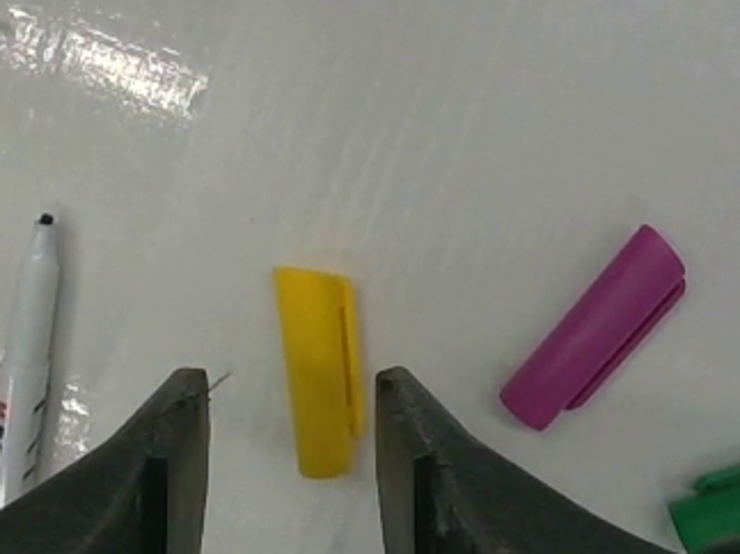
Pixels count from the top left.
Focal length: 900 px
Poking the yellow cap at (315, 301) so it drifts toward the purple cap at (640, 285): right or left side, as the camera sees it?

left

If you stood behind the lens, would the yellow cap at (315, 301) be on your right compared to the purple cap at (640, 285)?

no

